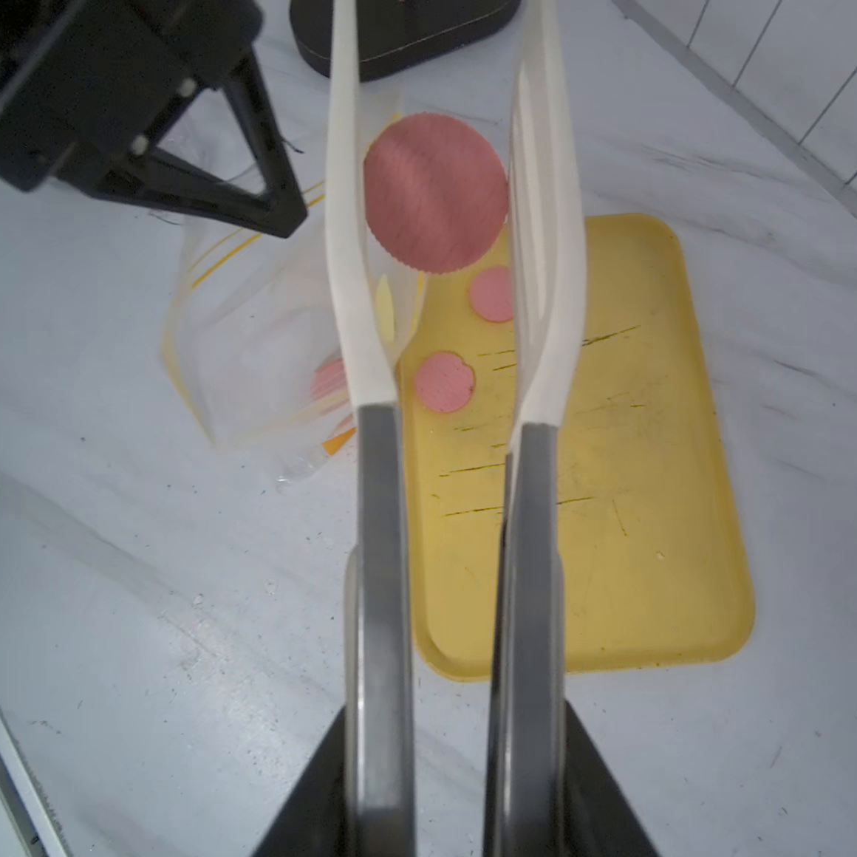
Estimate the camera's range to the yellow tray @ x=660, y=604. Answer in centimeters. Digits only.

32.7

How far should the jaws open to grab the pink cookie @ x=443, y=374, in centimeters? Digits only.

4.4

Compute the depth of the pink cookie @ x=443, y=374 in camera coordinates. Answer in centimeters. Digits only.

36.7

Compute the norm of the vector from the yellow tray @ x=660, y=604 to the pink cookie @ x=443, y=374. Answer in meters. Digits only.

0.209

